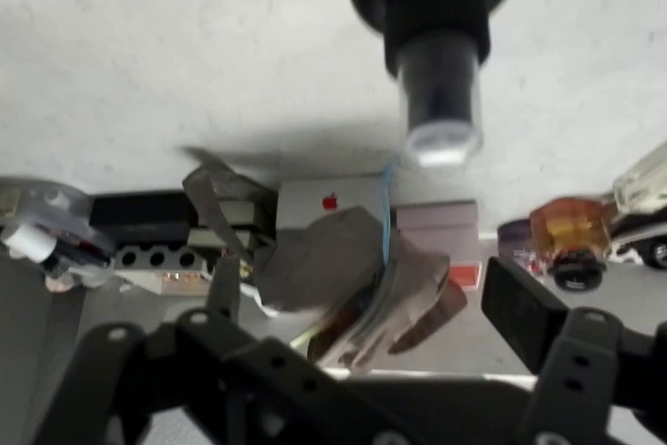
the bottle near column 566, row 223 depth value: 0.413 metres
object length the bottle near column 566, row 223: 0.085 metres
